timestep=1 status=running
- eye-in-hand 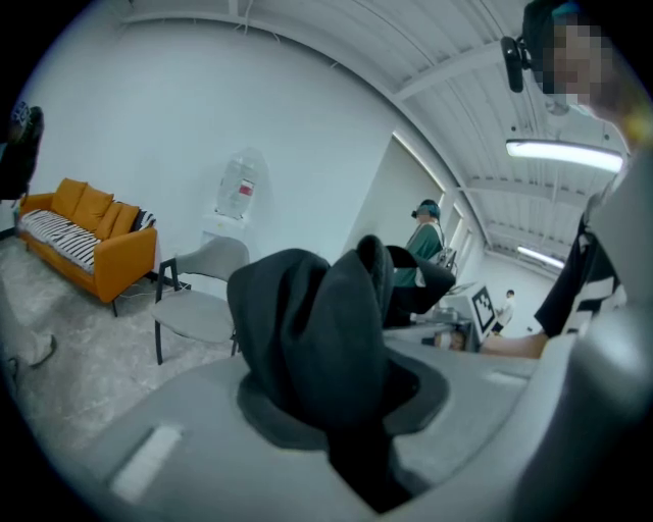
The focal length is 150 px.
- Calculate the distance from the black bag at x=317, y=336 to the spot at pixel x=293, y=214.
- 1.43 meters
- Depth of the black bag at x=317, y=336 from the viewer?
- 0.06 meters
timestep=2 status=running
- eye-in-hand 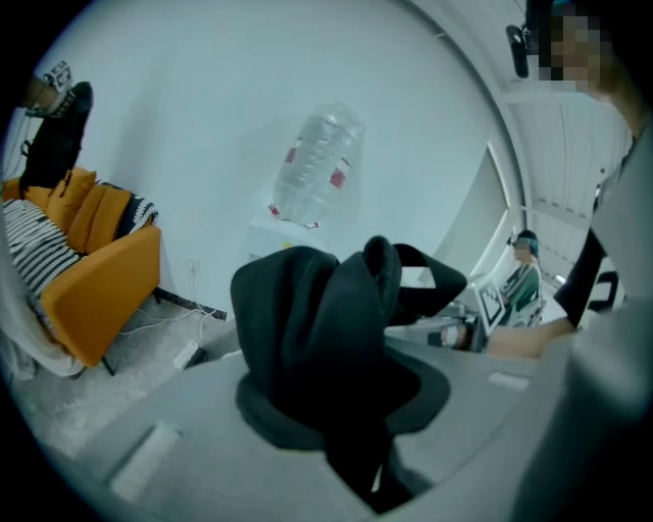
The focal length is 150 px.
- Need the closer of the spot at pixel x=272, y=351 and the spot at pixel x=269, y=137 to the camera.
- the spot at pixel x=272, y=351
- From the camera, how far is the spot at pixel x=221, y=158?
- 0.53 meters
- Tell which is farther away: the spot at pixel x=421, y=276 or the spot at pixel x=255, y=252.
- the spot at pixel x=421, y=276
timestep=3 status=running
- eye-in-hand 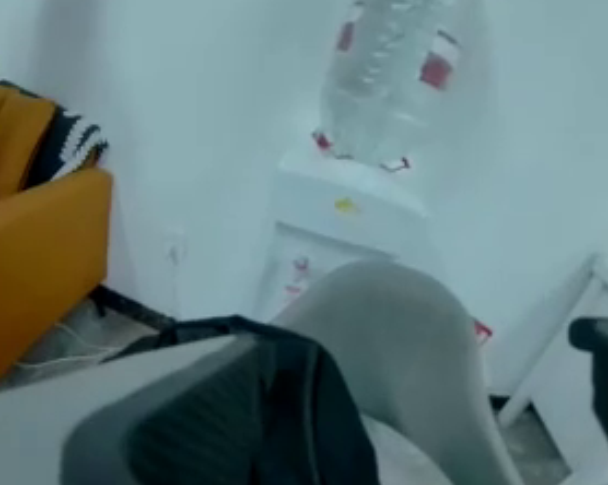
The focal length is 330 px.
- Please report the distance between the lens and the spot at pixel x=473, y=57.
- 0.66 meters
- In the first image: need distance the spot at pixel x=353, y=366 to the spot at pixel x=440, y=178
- 3.06 meters
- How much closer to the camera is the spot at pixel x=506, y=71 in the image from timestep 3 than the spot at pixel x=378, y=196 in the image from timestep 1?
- 1.17 meters
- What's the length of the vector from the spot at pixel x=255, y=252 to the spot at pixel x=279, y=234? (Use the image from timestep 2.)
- 0.10 meters
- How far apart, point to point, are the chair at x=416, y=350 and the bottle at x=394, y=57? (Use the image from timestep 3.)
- 0.50 meters
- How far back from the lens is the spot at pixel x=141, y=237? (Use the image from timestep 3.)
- 1.04 meters
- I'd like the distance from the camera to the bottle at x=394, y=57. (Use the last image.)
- 0.50 meters
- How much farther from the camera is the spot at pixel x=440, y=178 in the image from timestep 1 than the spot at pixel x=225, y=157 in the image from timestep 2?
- 1.55 meters
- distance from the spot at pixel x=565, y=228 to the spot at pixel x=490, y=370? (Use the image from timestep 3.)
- 0.64 meters
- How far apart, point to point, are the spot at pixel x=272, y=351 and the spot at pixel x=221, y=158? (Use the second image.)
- 0.82 meters
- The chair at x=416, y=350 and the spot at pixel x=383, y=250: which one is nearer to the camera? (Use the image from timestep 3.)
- the chair at x=416, y=350
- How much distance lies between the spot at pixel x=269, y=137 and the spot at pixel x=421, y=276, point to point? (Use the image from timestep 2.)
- 1.48 meters
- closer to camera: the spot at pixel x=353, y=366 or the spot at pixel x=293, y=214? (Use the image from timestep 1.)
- the spot at pixel x=353, y=366
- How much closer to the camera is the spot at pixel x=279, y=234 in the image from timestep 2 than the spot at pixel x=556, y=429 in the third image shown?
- 0.48 meters
